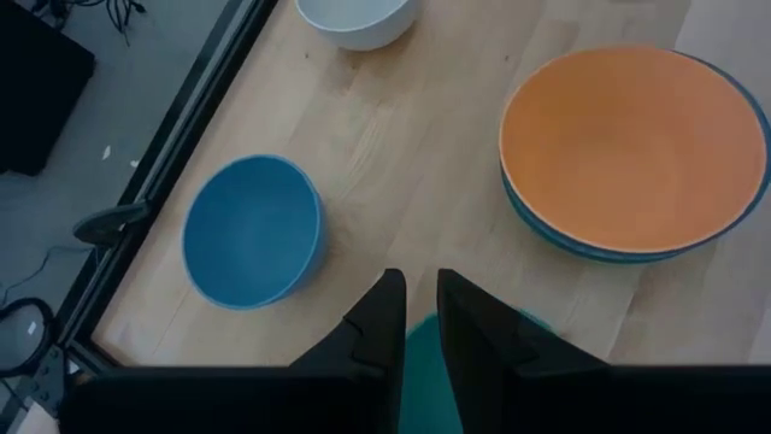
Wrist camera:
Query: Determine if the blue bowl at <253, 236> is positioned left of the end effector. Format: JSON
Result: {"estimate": true}
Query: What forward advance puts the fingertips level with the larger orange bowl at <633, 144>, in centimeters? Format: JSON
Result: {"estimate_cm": 23.8}
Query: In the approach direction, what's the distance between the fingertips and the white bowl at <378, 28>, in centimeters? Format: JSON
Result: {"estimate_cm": 34.2}
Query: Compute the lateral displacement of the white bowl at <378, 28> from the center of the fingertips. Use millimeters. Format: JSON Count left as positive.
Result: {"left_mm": 21}
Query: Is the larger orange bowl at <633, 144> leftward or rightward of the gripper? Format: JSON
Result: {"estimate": "right"}
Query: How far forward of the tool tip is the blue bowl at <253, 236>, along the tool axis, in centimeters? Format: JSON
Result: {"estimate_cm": 29.7}
